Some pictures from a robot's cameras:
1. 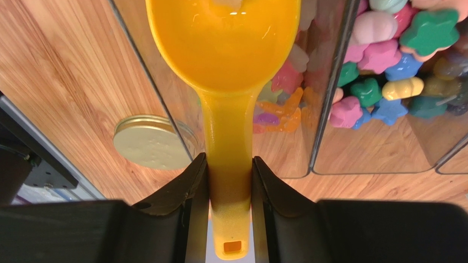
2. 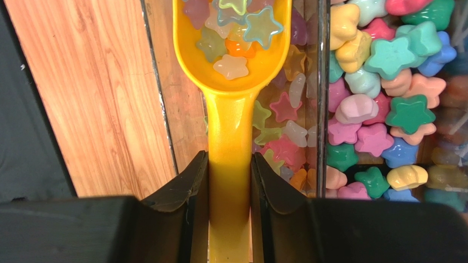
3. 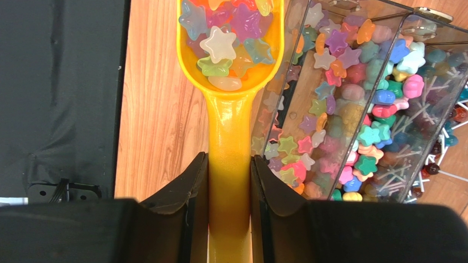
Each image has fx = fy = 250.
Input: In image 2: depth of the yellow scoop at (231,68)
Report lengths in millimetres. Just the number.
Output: 110
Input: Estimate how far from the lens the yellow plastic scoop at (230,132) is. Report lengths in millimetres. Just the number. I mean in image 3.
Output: 114
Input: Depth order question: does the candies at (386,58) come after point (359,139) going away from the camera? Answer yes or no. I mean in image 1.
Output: No.
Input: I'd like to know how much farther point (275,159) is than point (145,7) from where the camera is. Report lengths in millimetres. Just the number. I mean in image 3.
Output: 53
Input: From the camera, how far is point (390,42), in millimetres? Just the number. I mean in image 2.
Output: 126
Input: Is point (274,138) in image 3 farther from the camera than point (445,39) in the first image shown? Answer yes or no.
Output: Yes.
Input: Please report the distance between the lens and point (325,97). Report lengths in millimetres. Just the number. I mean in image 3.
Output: 259
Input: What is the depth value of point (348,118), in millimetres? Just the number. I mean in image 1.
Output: 175
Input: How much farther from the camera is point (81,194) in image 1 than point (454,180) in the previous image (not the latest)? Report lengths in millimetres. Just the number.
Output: 230
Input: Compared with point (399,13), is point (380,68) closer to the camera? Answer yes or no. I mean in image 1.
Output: No.
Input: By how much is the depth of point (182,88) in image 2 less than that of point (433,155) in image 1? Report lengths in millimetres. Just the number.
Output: 73
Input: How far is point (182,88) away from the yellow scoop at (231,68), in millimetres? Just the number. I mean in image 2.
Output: 83
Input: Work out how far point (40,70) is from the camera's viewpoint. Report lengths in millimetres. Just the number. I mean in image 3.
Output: 227
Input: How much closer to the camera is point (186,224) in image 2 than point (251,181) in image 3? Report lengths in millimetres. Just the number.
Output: 51
